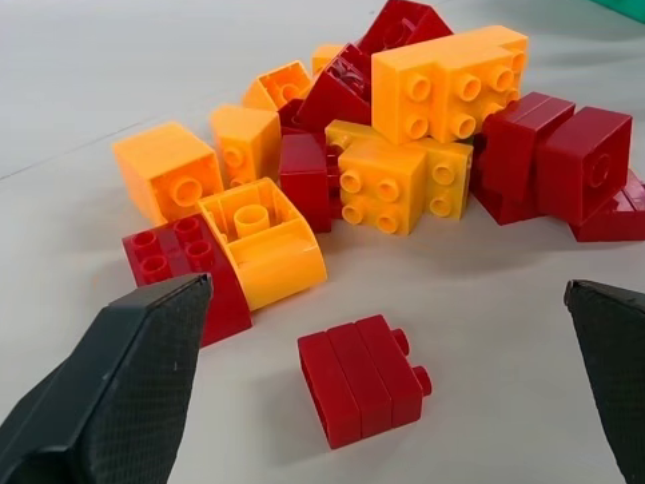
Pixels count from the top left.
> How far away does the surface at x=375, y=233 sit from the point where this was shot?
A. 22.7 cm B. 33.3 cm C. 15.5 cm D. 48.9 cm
A. 22.7 cm
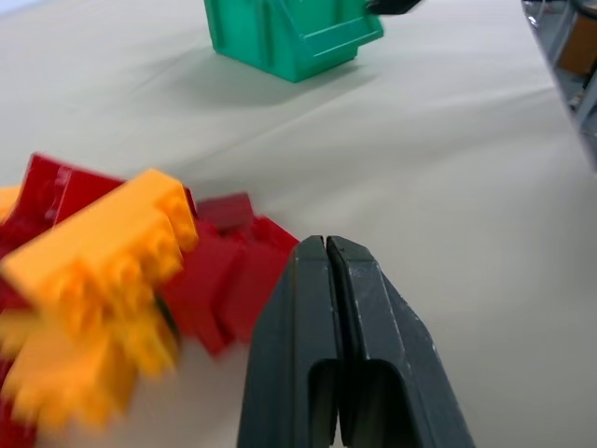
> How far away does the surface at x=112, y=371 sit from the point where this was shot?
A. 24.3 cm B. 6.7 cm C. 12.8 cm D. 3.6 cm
C. 12.8 cm
